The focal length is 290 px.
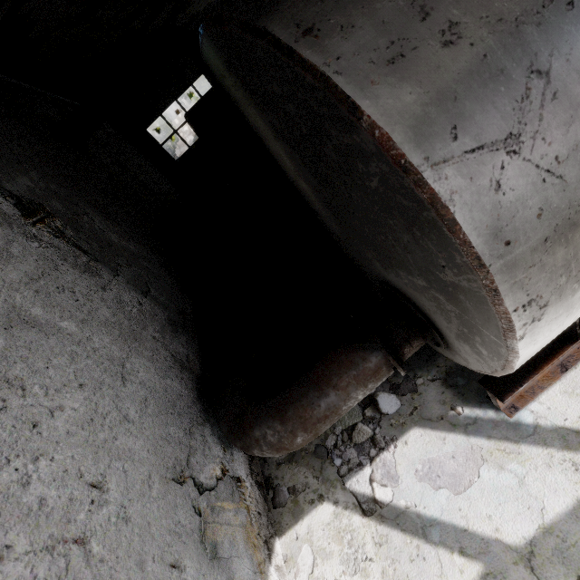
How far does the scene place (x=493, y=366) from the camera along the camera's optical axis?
79.2 inches

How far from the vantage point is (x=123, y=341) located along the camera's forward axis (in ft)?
11.8

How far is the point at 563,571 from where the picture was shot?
6.59 ft

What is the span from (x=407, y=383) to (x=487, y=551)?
4.97ft

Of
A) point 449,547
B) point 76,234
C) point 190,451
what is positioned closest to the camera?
point 449,547

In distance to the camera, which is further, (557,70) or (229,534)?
(229,534)

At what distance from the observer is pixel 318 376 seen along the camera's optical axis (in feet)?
9.07

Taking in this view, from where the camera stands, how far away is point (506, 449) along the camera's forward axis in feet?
8.46

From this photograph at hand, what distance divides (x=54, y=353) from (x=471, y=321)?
3.41 meters

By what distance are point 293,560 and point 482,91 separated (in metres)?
4.13

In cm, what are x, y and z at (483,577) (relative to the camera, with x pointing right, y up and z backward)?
(147, -219, -220)

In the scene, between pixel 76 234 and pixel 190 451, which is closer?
pixel 190 451

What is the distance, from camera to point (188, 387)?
3.98 meters

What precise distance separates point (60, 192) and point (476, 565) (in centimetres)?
729

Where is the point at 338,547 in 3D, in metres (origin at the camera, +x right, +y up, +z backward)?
(0.48, -2.55, -2.87)

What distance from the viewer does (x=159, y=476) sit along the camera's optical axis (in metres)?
2.62

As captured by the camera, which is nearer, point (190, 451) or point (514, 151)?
point (514, 151)

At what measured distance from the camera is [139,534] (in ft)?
7.03

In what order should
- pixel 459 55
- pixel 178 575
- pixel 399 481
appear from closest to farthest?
pixel 459 55
pixel 178 575
pixel 399 481

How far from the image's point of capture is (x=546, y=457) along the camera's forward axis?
94.5 inches

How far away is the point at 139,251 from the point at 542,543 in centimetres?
689

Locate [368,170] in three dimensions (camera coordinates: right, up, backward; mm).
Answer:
(374, 569, -1384)

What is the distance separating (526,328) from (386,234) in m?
0.87
